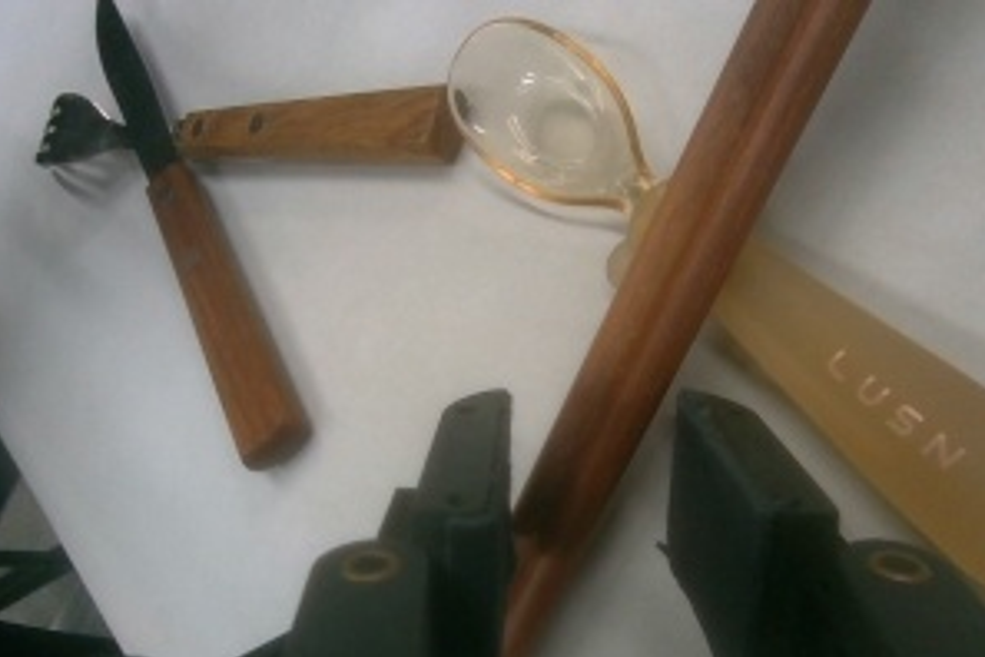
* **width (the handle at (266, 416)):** 1.4cm.
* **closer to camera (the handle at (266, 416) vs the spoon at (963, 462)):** The spoon.
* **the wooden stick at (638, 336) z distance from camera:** 10.5cm.
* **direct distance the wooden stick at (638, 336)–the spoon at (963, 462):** 4.4cm.
